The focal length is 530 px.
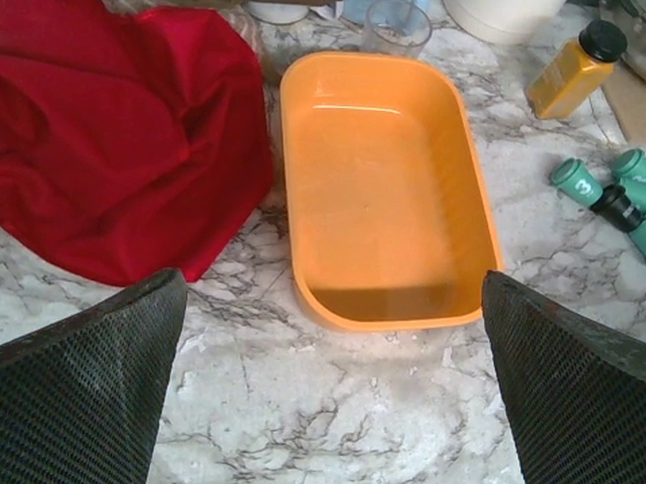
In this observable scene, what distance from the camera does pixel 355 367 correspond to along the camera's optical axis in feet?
1.366

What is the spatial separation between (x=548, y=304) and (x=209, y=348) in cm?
32.5

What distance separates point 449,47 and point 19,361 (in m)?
0.575

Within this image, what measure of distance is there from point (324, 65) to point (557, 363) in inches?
15.83

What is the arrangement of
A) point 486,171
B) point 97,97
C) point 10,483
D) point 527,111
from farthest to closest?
point 527,111 → point 486,171 → point 97,97 → point 10,483

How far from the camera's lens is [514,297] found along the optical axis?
12.1cm

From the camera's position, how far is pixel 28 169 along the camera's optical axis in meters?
0.402

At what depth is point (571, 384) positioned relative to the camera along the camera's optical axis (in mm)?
91

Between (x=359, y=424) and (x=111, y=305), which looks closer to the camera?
(x=111, y=305)

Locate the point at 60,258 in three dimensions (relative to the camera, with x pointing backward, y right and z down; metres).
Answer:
(-0.398, -0.196, 0.012)

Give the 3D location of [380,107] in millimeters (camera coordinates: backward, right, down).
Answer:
(-510, 57, -132)

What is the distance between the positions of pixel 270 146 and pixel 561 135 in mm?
317

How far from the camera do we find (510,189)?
1.689 feet

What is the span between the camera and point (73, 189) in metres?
0.392

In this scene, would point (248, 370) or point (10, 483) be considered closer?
point (10, 483)

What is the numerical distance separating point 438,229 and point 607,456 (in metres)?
0.402

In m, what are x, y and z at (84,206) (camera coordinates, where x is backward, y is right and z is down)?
(-0.402, -0.181, -0.027)

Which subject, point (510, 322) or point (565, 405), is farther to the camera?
point (510, 322)

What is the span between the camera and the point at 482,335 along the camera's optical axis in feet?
1.471

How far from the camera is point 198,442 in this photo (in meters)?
0.375

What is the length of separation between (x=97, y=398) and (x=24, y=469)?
2.2 centimetres

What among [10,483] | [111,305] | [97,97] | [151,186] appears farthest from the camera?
[151,186]

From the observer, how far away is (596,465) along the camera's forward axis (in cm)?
8.2
